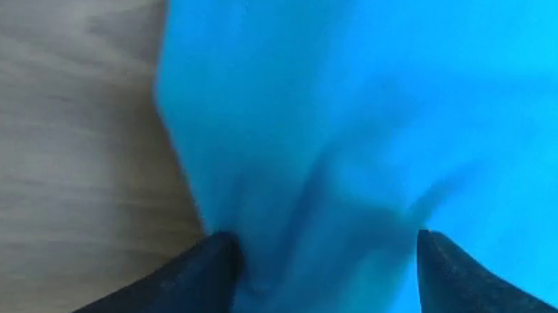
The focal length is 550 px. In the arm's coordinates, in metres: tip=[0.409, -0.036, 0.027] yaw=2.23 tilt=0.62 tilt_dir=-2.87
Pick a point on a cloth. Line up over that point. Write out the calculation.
Cloth: at (512, 45)
Going straight down, the gripper lands at: (323, 240)
Offset right in the picture ≈ 0.054 m
Offset up in the picture ≈ 0.049 m
Picture right, in the arm's axes = (cos(yaw), sin(yaw)) = (cos(2.23), sin(2.23)) = (-0.612, 0.790)
Picture up, in the arm's axes = (-sin(yaw), cos(yaw)) = (-0.790, -0.612)
Move = offset right × picture right + offset up × picture up = 0.054 × (-0.612, 0.790) + 0.049 × (-0.790, -0.612) = (-0.072, 0.013) m
New position = tip + move = (0.409, -0.036) + (-0.072, 0.013) = (0.337, -0.023) m
Distance to move = √((-0.072)² + 0.013²) = 0.073 m
Lined up before the move (within 0.02 m)? 0.073 ≥ 0.02, so no
